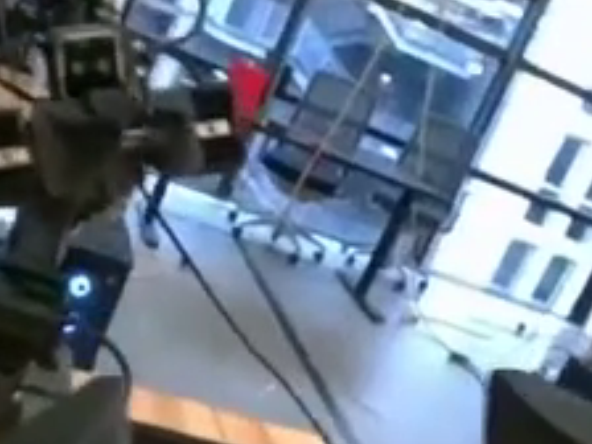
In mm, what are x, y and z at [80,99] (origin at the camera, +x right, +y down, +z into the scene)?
(-142, -80, 563)

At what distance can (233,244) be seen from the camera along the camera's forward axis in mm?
5064

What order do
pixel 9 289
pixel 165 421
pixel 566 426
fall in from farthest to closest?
pixel 165 421
pixel 9 289
pixel 566 426

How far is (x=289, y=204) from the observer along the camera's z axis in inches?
199.67

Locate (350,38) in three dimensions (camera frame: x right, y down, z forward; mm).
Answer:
(292, -1017, 4892)

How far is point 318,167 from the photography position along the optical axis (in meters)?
5.029

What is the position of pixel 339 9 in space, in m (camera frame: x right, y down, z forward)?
(0.231, -1.165, 4.841)

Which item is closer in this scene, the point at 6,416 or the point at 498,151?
the point at 6,416

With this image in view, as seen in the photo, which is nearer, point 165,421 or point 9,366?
point 9,366

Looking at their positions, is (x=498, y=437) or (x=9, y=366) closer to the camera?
(x=498, y=437)

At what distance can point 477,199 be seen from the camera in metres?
5.166

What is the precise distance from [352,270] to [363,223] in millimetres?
296

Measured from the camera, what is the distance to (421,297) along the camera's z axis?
512.4 centimetres

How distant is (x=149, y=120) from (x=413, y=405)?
11.605ft

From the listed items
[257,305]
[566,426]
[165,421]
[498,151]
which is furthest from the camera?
[498,151]

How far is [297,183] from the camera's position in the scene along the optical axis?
503.5 cm

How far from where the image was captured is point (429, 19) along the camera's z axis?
4939mm

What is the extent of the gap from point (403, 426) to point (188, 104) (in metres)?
3.267

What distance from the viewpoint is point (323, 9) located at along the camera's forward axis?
15.840 ft

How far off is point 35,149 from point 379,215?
4650 mm

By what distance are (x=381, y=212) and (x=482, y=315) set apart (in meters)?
0.851

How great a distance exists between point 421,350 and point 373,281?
1.890 ft

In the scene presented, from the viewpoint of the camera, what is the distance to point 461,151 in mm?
5141
